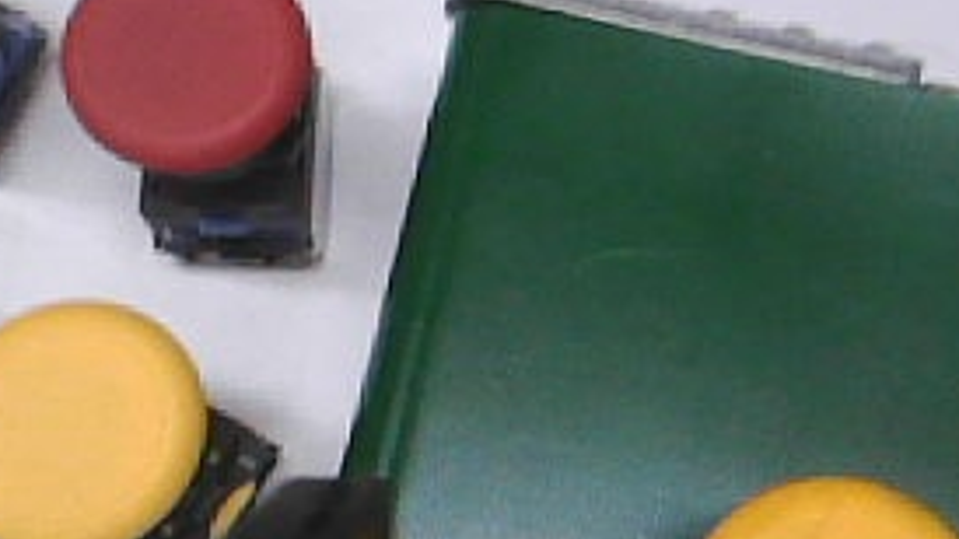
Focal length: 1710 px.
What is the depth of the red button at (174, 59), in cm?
26.1
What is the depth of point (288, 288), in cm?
33.6
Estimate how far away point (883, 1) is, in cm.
36.7
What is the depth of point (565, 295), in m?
0.272
